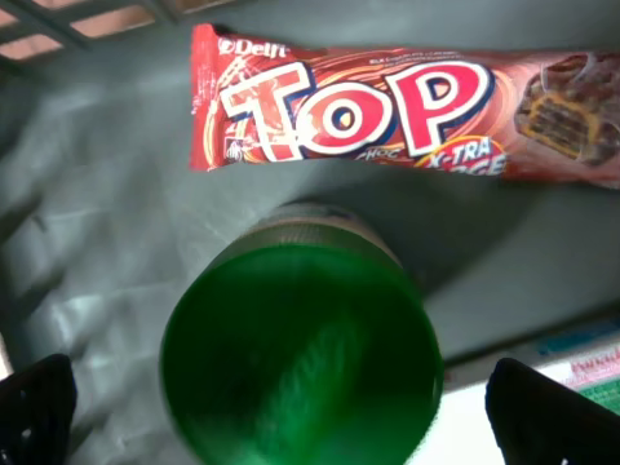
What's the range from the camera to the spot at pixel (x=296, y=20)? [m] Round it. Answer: 0.16 meters
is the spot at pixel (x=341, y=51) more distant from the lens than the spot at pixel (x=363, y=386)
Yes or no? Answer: yes
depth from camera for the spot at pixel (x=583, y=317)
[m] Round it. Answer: 0.17 meters
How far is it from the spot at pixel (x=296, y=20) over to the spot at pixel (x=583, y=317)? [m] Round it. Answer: 0.16 meters
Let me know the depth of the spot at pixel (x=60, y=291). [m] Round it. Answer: 0.19 meters
